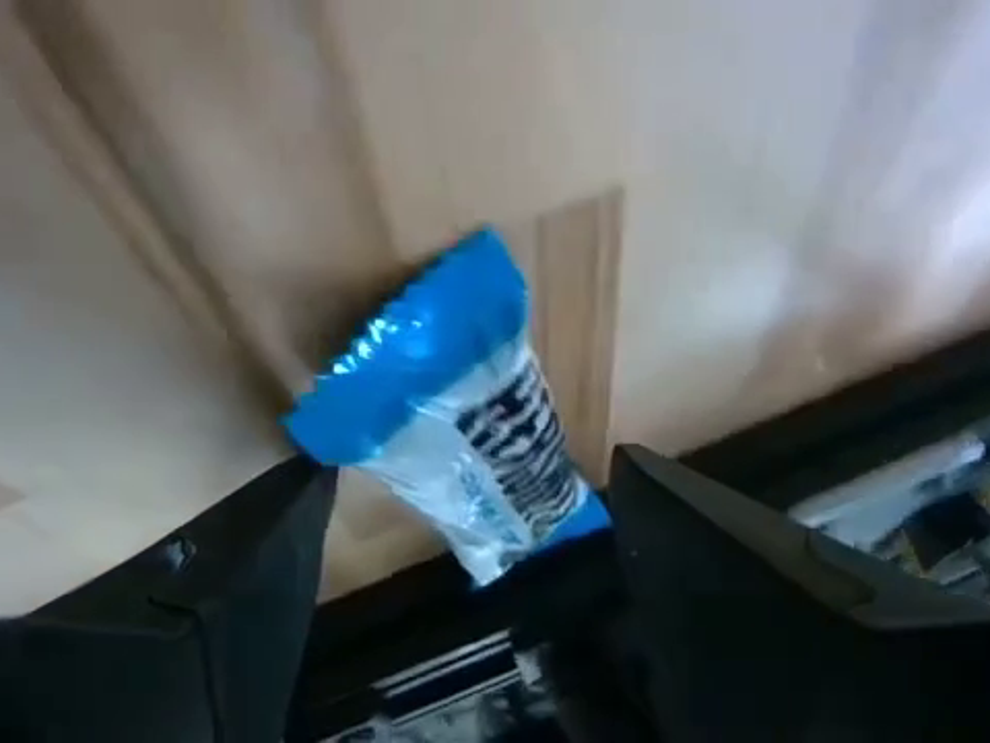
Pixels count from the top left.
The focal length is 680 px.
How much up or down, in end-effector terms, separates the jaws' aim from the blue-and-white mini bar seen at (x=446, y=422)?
Jog 1.8 cm up.
